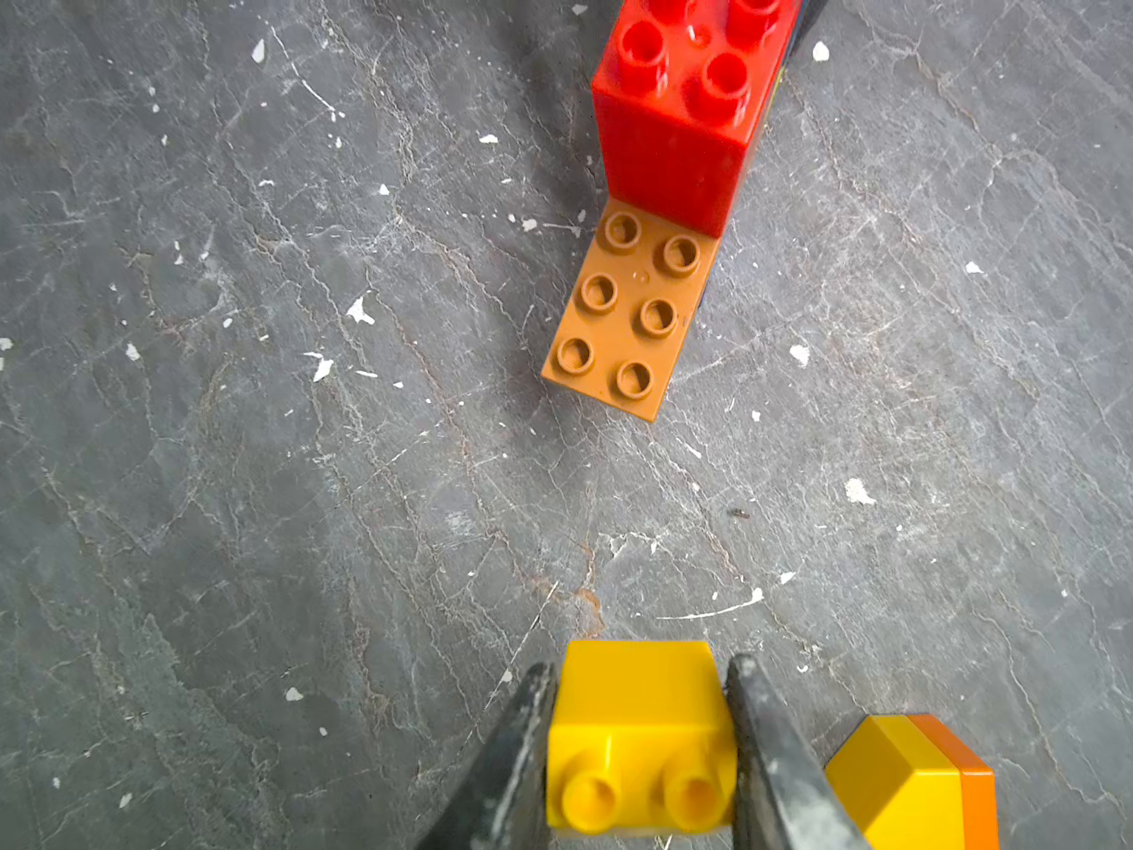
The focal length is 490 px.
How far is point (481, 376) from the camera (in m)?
0.183
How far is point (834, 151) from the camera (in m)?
0.187
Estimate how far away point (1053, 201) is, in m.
0.183
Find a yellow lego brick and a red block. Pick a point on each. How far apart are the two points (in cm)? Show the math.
Yellow lego brick: pixel (641, 741), depth ≈ 7.9 cm
Red block: pixel (695, 56), depth ≈ 9.2 cm
Difference across the image ≈ 11.3 cm
Depth difference = 9.2 − 7.9 = 1.3 cm
Straight-line distance = √(difference across the image² + depth difference²) = √(11.3² + 1.3²) = 11.4 cm
